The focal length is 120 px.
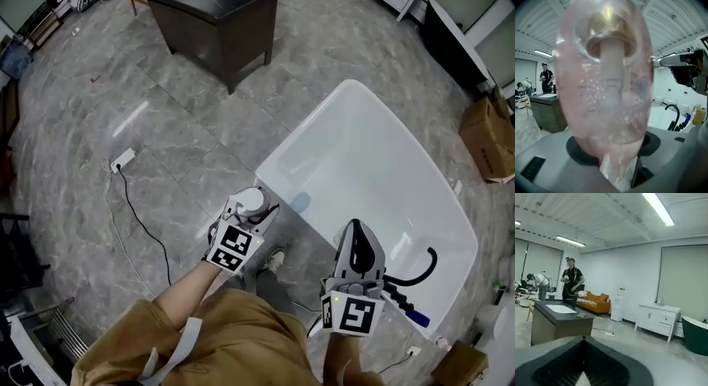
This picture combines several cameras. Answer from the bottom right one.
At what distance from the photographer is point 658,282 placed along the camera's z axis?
11.309ft

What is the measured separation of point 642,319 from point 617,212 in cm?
258.7

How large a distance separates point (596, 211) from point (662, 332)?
10.668 feet

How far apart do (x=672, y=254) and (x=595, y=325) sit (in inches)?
114.10

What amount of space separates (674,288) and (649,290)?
2.279ft

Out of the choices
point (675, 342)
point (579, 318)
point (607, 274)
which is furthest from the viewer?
point (607, 274)

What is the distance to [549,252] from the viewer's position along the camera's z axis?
4.51m

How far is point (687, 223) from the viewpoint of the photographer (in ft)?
8.08

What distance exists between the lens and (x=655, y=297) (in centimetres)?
344.8

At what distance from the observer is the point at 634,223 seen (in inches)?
102.74

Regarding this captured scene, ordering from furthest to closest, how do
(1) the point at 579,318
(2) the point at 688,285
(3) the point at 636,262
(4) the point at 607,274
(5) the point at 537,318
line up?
(4) the point at 607,274, (3) the point at 636,262, (2) the point at 688,285, (5) the point at 537,318, (1) the point at 579,318

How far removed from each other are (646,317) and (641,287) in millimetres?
1028

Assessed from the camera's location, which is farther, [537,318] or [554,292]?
[554,292]

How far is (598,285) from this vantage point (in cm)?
483.1

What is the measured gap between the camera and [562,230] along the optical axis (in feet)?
10.31

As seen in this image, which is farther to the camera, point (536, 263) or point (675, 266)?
point (536, 263)

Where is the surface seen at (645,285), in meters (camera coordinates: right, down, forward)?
(1.027, -0.102, 3.662)

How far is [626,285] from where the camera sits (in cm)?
403.5

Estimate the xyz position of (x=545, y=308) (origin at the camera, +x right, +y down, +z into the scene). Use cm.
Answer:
(-72.5, 23.0, 118.7)

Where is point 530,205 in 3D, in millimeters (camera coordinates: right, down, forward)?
(-1862, -2030, 2003)

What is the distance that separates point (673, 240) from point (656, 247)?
0.52 meters

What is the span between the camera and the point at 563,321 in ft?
3.32

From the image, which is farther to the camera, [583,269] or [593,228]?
[583,269]
